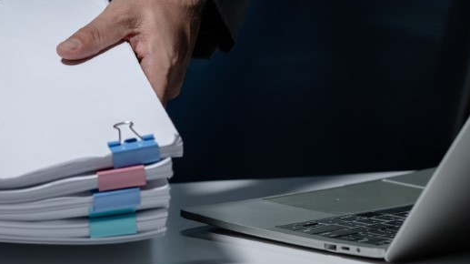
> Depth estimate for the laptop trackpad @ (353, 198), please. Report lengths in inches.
46.3 inches.
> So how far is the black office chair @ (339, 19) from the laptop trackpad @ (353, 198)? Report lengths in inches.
36.1 inches.
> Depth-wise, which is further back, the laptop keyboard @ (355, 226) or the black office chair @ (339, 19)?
The black office chair.
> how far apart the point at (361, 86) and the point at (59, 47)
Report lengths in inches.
39.5 inches.
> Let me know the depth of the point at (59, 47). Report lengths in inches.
43.0 inches.
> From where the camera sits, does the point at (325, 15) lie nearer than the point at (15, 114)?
Nope.
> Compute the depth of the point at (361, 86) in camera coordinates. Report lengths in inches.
80.2 inches.
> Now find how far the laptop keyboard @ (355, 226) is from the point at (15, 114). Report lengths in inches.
9.2 inches.
